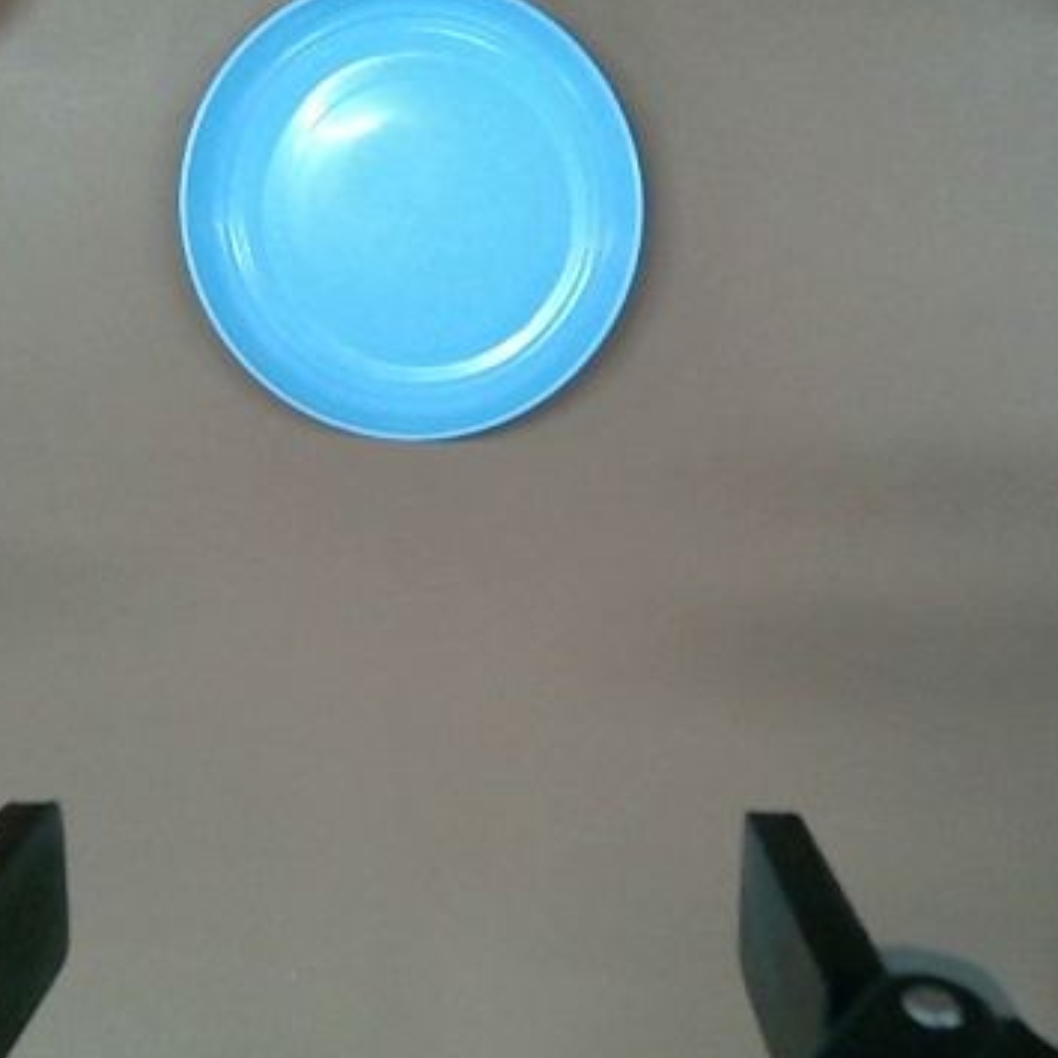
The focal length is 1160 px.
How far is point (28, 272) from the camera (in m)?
0.53
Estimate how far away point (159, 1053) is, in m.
0.61
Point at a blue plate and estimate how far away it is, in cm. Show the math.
Position in the image: (412, 207)
Endpoints: (180, 205), (645, 205)
Apparent span = 645 - 180 = 465 px
Physical span ≈ 20.2 cm
Distance = focal length · physical span / apparent span = 1160 · 20.2 / 465 = 50.4 cm
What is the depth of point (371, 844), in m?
0.58
